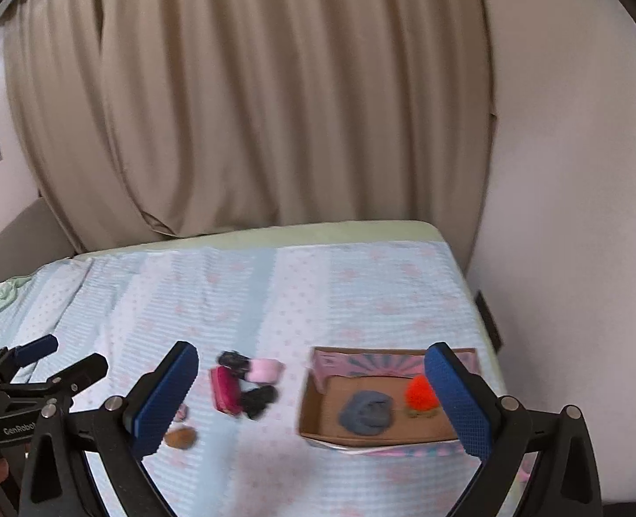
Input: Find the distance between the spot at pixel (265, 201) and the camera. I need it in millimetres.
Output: 1013 mm.
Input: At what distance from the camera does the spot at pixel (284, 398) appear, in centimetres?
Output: 49.8 cm.
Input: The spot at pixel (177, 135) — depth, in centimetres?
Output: 80.7 cm.
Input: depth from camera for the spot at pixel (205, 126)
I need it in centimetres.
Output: 80.6 cm.
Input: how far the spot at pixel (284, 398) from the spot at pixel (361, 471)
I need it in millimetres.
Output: 219 mm.
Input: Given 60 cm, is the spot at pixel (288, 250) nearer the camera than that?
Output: No.
